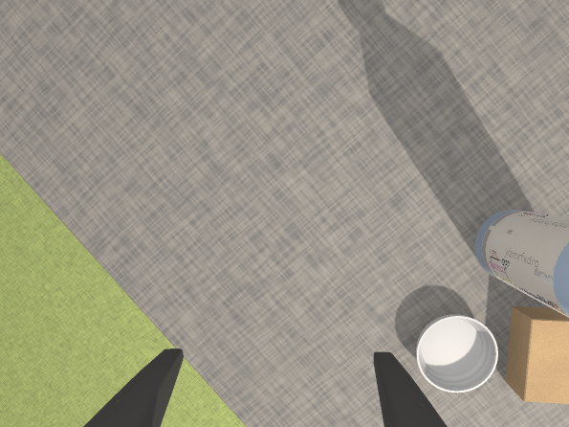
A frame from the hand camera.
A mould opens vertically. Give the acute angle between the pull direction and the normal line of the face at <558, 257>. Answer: 89 degrees.
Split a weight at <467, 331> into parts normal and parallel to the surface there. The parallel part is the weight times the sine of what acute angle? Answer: 0 degrees.
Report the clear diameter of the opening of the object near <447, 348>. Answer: 2.8 inches.
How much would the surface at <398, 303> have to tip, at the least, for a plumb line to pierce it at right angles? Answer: 0 degrees.
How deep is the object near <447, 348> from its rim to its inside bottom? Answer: 0.6 inches.
